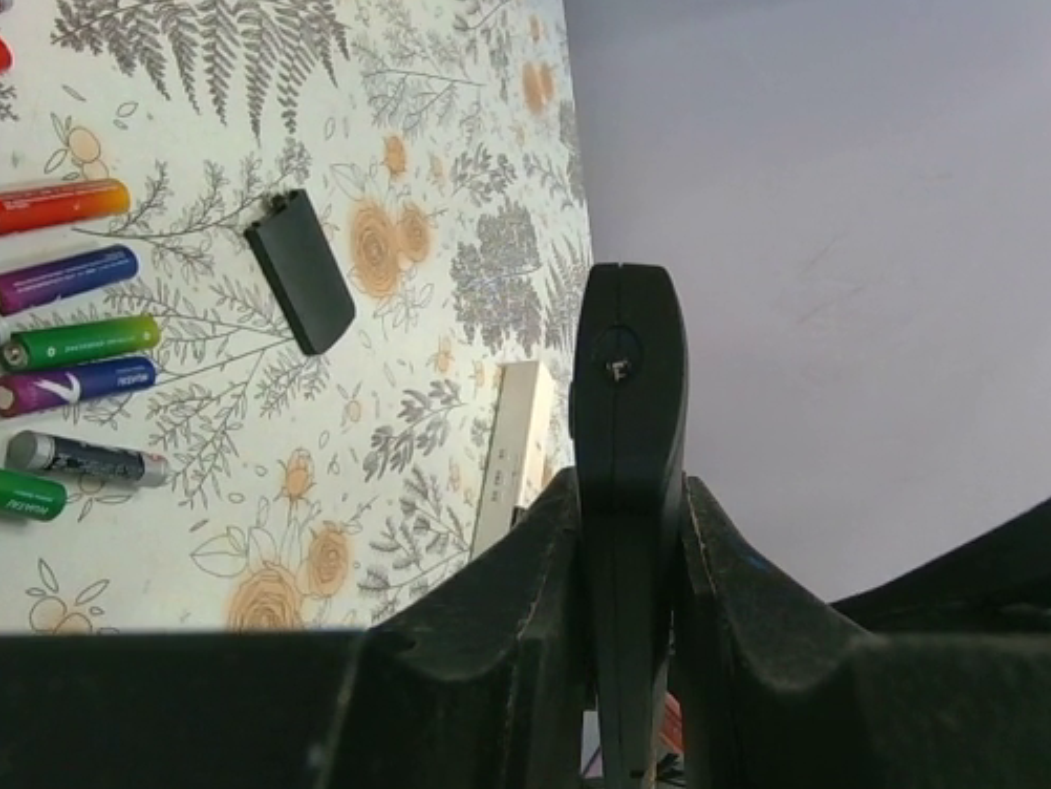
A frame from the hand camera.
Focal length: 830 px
The depth at the small black cover at pixel (294, 257) is 12.2 inches.
Taking its longest dimension, the small black cover at pixel (294, 257) measures about 2.4 inches.
